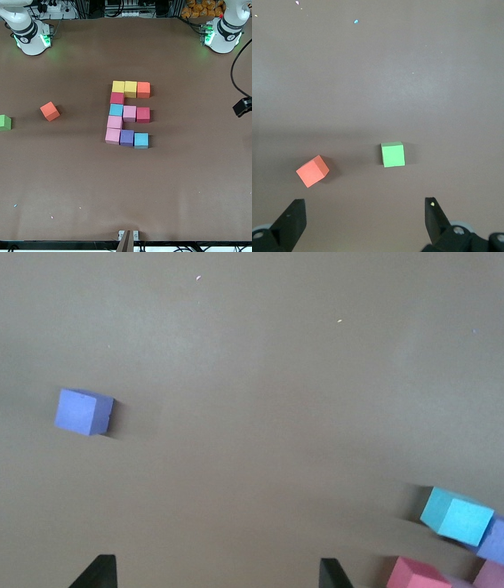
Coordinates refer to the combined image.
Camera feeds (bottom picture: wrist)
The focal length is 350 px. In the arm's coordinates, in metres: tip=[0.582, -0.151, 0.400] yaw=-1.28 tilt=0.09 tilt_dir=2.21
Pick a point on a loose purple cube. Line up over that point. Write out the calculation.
Loose purple cube: pixel (84, 412)
Spot straight below the gripper: (255, 454)
Error right in the image ≈ -0.257 m
Error up in the image ≈ 0.075 m
Image right, in the arm's axes = (cos(yaw), sin(yaw)) = (cos(-1.28), sin(-1.28)) = (0.287, -0.958)
Image up, in the arm's axes = (-sin(yaw), cos(yaw)) = (0.958, 0.287)
Move = error right · image right + error up · image up = -0.257 · (0.287, -0.958) + 0.075 · (0.958, 0.287) = (-0.002, 0.268) m
Target = tip + move = (0.582, -0.151) + (-0.002, 0.268) = (0.580, 0.117) m
Distance to move = √((-0.002)² + 0.268²) = 0.268 m
Lined up before moving (within 0.02 m)? 0.268 ≥ 0.02, so no
